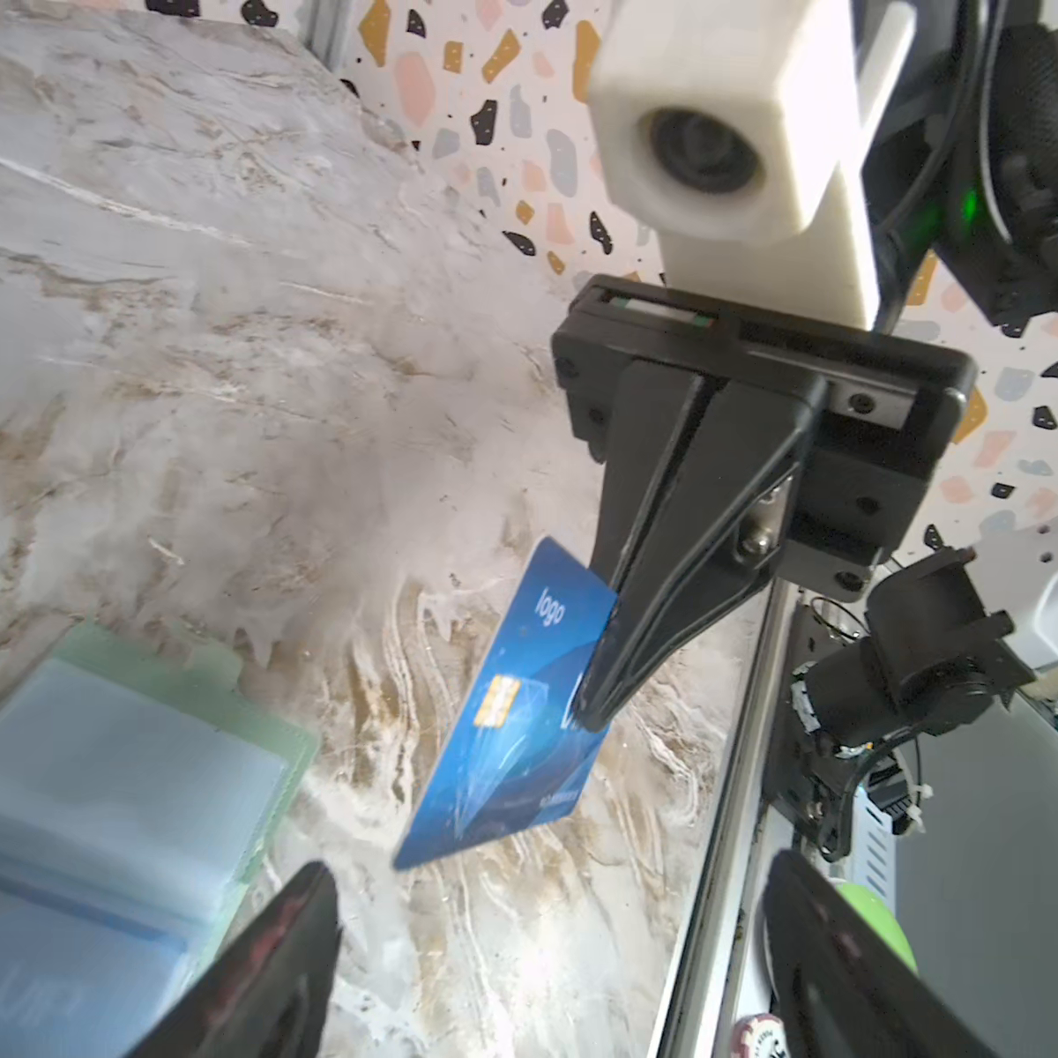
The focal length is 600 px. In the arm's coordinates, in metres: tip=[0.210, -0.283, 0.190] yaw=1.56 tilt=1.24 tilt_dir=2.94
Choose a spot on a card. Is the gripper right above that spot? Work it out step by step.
Card: pixel (517, 758)
Where the gripper would land: (298, 1027)
Offset right in the picture ~ -0.001 m
Offset up in the picture ~ 0.025 m
Picture right, in the arm's axes = (cos(yaw), sin(yaw)) = (cos(1.56), sin(1.56)) = (0.011, 1.000)
Picture up, in the arm's axes = (-sin(yaw), cos(yaw)) = (-1.000, 0.011)
Move = offset right * picture right + offset up * picture up = -0.001 * (0.011, 1.000) + 0.025 * (-1.000, 0.011) = (-0.025, -0.001) m
New position = tip + move = (0.210, -0.283) + (-0.025, -0.001) = (0.185, -0.284) m
Distance to move = sqrt((-0.025)**2 + (-0.001)**2) = 0.025 m
Lined up (within 0.02 m)? 0.025 >= 0.02, so no
